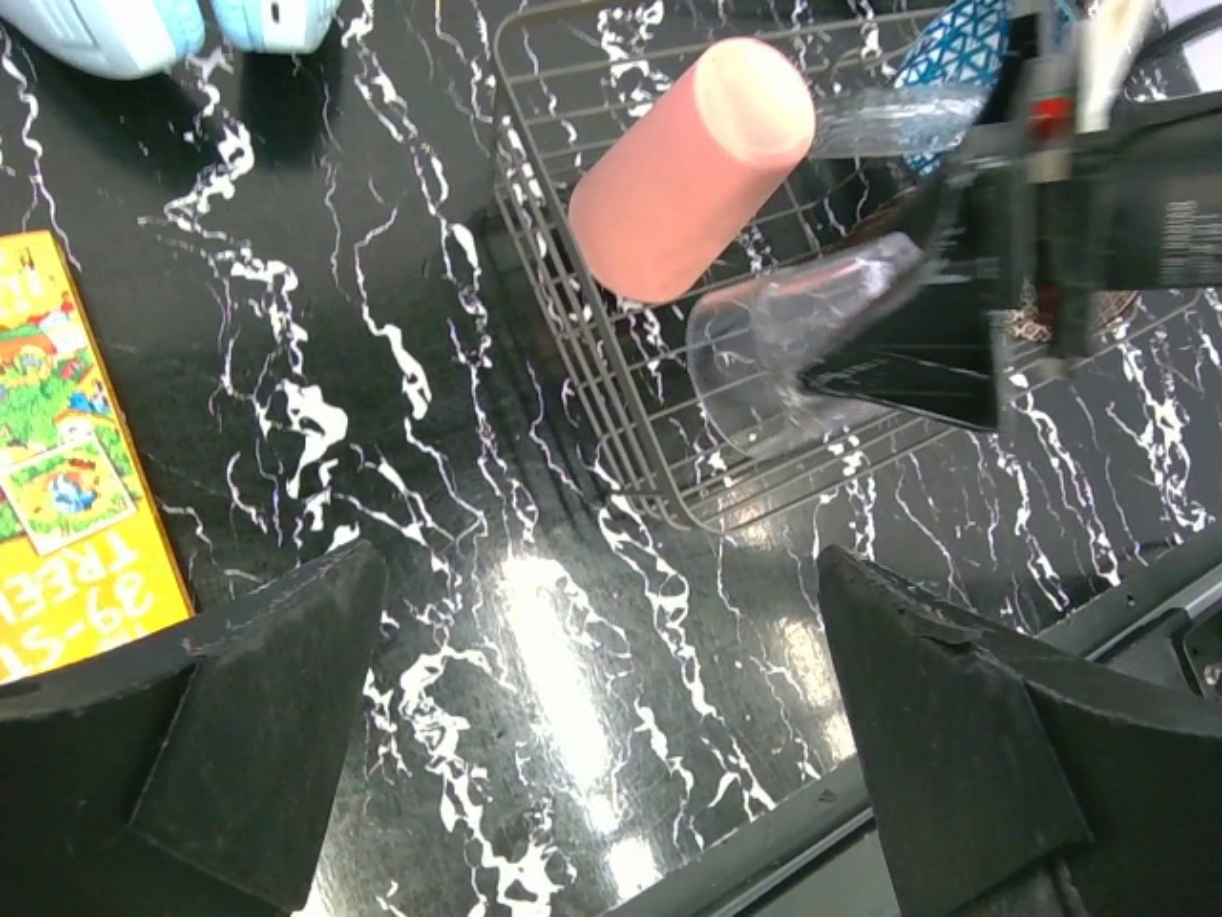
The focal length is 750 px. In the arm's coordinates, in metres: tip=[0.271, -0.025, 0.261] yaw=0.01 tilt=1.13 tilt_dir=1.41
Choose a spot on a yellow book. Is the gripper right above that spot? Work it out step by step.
Yellow book: at (90, 581)
Where the gripper would land: (443, 610)
Offset right in the image ~ -0.151 m
Offset up in the image ~ 0.008 m
Image right, in the arm's axes = (cos(yaw), sin(yaw)) = (cos(0.01), sin(0.01)) = (1.000, 0.010)
Image up, in the arm's axes = (-sin(yaw), cos(yaw)) = (-0.010, 1.000)
Move = offset right * image right + offset up * image up = -0.151 * (1.000, 0.010) + 0.008 * (-0.010, 1.000) = (-0.151, 0.006) m
Target = tip + move = (0.271, -0.025) + (-0.151, 0.006) = (0.120, -0.019) m
Length of the move = sqrt((-0.151)**2 + 0.006**2) = 0.151 m
Lined up (within 0.02 m)? 0.151 >= 0.02, so no
